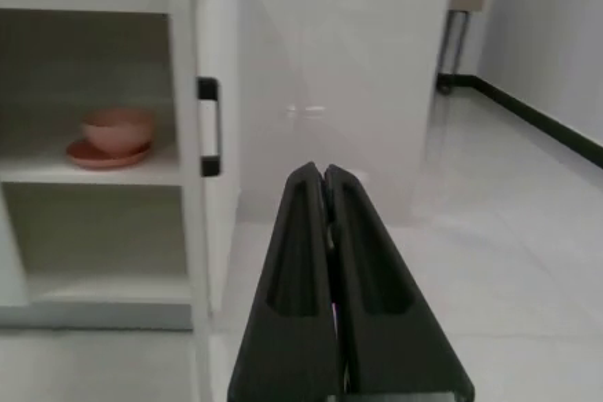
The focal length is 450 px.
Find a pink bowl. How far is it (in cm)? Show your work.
Location: (119, 128)
Edges: (84, 132), (153, 132)
Span in pixels = 153 - 84 = 69 px
Real span: about 12.6 cm
Distance = focal length * real span / span in pixels = 450 * 12.6 / 69 = 82.2 cm
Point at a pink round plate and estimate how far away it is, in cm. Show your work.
Location: (84, 154)
Edges: (66, 152), (143, 157)
Span in pixels = sqrt((143 - 66)^2 + (157 - 152)^2) = 77 px
Real span: about 14.7 cm
Distance = focal length * real span / span in pixels = 450 * 14.7 / 77 = 85.9 cm
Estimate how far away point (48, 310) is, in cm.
100.8
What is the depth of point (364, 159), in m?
1.437
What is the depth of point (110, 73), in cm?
118.6
